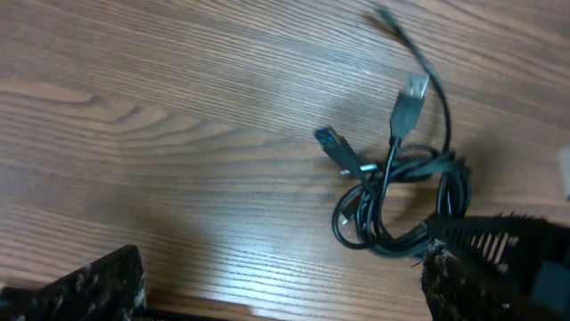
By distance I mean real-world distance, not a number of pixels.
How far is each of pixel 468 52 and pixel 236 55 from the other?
225 mm

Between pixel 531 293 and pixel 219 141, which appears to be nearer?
pixel 531 293

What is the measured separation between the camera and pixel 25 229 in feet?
0.918

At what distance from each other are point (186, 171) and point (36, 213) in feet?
0.497

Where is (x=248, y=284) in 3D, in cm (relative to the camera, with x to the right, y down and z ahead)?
(-3.9, 13.1, 30.6)

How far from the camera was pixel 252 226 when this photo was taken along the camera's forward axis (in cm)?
29.5

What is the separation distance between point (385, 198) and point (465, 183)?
0.077 meters

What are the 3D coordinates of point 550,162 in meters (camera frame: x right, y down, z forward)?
(0.283, 0.002, 0.306)

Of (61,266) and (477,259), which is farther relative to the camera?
(61,266)

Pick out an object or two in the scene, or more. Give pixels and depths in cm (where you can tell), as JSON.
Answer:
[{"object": "blue-tipped plug", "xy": [331, 141]}, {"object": "small plug", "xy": [384, 16], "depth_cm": 27.0}, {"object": "coil", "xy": [402, 205], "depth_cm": 30.3}, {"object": "silvery flat plug", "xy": [411, 94], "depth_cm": 28.3}]

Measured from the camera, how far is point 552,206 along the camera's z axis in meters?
0.315

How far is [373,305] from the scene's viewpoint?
32.1 cm

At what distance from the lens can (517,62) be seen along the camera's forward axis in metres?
0.286

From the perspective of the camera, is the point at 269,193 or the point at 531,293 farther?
the point at 269,193

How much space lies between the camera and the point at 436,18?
0.273 m

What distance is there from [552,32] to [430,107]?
140 mm

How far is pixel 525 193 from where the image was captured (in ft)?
1.018

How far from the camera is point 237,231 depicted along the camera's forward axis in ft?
0.967
